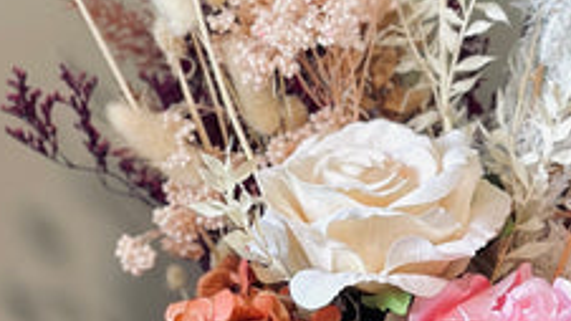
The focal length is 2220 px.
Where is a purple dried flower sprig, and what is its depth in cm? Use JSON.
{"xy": [79, 122], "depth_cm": 103.9}
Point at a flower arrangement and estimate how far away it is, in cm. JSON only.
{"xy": [438, 198], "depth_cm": 84.1}
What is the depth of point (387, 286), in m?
0.87
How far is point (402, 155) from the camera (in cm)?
86.1
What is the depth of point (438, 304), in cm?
86.3
